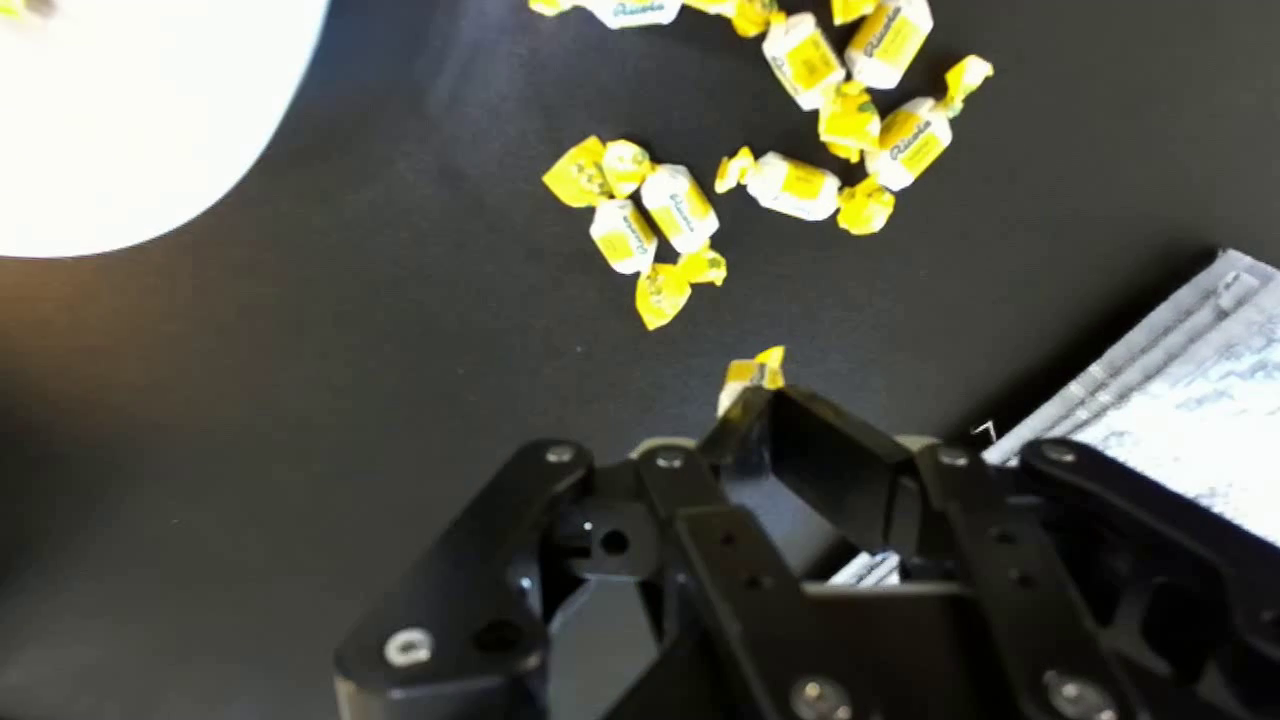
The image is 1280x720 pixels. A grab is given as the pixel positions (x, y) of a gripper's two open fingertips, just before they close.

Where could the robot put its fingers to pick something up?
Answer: [[577, 259], [729, 163]]

